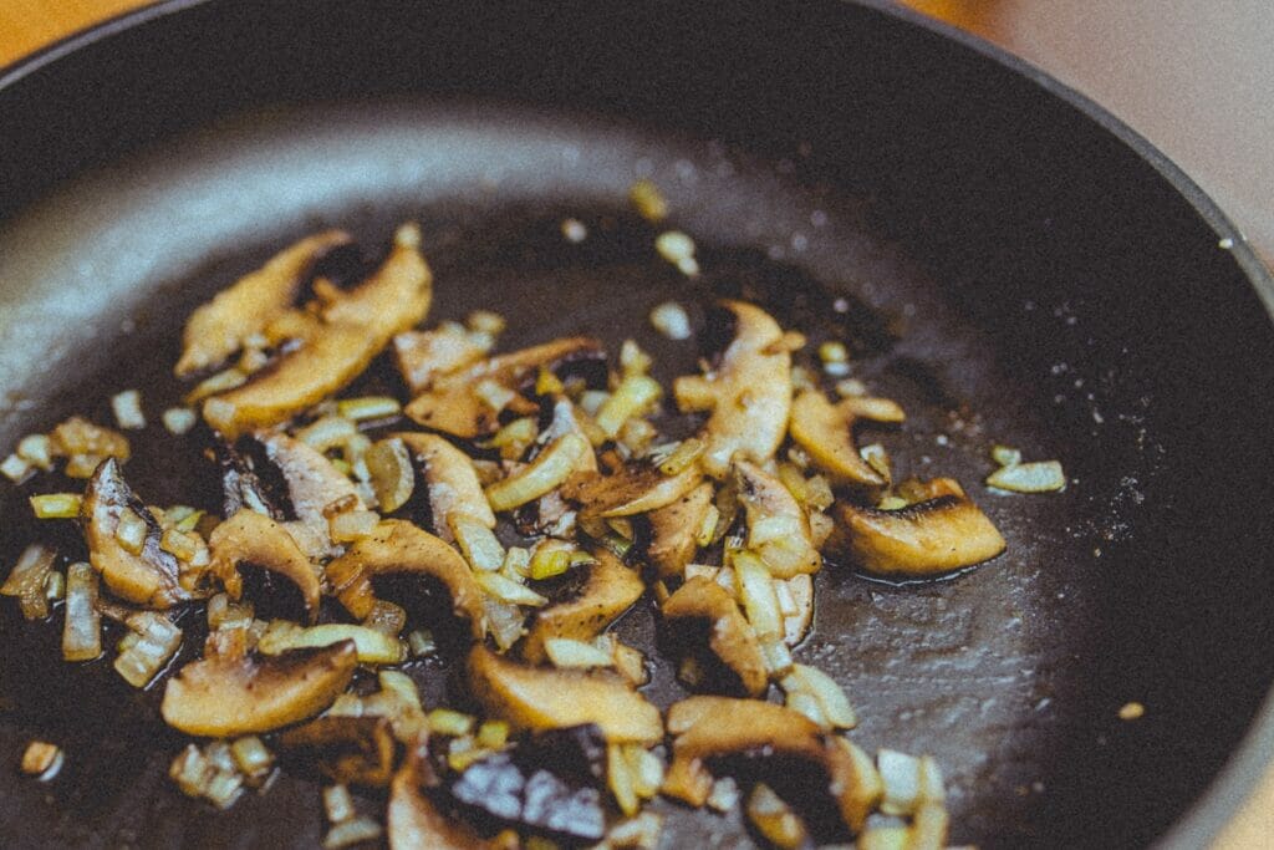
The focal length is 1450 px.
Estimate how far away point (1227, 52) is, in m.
0.31
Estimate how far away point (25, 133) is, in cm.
26.9
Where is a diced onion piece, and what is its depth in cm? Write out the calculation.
Position in the image: (332, 635)
Edge pixels: (263, 635), (403, 647)
Span in pixels = sqrt((403 - 263)^2 + (647 - 635)^2) = 141 px
True span: about 2.2 cm
Distance = focal length * true span / span in pixels = 1450 * 2.2 / 141 = 22.6 cm
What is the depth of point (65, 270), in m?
0.28
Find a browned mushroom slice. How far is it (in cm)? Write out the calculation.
Position in the image: (331, 341)
Edge pixels: (219, 431), (426, 265)
Span in pixels = sqrt((426 - 219)^2 + (431 - 265)^2) = 265 px
True span: about 4.9 cm
Distance = focal length * true span / span in pixels = 1450 * 4.9 / 265 = 26.8 cm
